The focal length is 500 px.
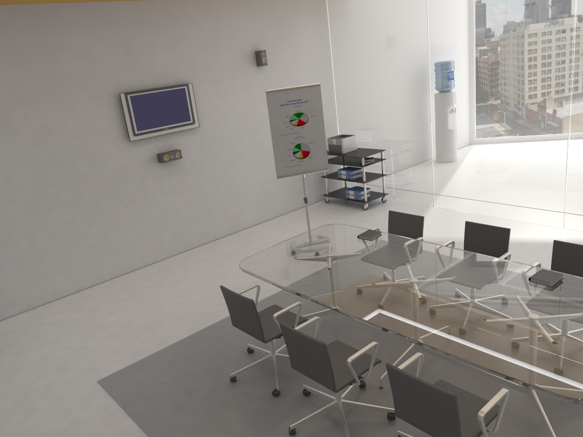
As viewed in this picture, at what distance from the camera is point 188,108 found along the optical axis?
673cm

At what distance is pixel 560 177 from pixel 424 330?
4035 mm

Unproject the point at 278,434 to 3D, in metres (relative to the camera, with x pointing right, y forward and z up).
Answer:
(-0.09, 3.45, -1.48)

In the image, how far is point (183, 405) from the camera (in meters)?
3.87

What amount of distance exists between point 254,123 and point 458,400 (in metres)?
5.44

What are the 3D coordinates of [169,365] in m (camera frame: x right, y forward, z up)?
(-1.06, 4.41, -1.29)

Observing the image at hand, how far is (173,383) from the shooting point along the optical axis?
4.15 m

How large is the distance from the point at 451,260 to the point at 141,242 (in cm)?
417

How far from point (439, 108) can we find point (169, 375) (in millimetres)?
5096

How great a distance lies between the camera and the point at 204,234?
728 centimetres

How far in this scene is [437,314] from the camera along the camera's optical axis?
3313 millimetres

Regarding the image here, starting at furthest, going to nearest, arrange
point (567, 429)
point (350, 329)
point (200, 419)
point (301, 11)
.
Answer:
point (301, 11), point (350, 329), point (200, 419), point (567, 429)

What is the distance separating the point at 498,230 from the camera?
4434mm

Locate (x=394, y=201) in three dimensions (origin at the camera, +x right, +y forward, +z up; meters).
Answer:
(1.66, 8.16, 0.27)

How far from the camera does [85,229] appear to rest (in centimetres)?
614

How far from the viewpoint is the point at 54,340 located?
201 inches

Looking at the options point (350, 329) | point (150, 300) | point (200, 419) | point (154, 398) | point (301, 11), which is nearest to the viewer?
point (200, 419)

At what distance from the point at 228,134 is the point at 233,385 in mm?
4142

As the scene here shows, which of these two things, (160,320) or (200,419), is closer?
(200,419)

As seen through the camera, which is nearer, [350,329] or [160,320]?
[350,329]

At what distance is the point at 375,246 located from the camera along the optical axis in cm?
454

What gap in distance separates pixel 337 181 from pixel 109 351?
17.1 ft

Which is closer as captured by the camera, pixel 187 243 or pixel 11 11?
pixel 11 11
